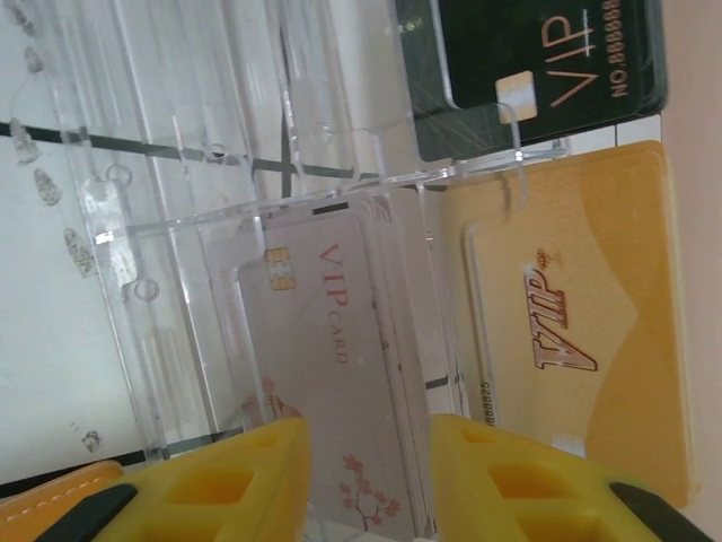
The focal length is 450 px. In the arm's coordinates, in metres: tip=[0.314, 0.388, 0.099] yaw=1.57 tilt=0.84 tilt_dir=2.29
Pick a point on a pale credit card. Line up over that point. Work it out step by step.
Pale credit card: at (327, 373)
Spot straight below the gripper: (255, 398)
Gap right in the image ≈ 0.006 m
Gap up in the image ≈ 0.010 m
Image right, in the arm's axes = (cos(yaw), sin(yaw)) = (cos(1.57), sin(1.57)) = (0.001, 1.000)
Image up, in the arm's axes = (-sin(yaw), cos(yaw)) = (-1.000, 0.001)
Move = gap right × image right + gap up × image up = 0.006 × (0.001, 1.000) + 0.010 × (-1.000, 0.001) = (-0.010, 0.006) m
Goal = tip + move = (0.314, 0.388) + (-0.010, 0.006) = (0.304, 0.394) m
Distance to move = √((-0.010)² + 0.006²) = 0.012 m
Already lined up (within 0.02 m)? 0.012 < 0.02, so yes
